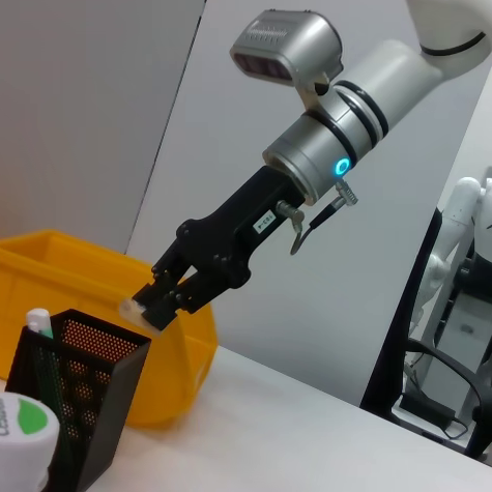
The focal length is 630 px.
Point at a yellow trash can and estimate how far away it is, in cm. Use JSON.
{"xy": [49, 269], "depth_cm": 55.0}
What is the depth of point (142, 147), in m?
0.858
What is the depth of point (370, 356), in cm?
89.5
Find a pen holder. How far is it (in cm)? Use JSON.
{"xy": [83, 372], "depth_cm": 42.9}
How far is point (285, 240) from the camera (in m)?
0.894
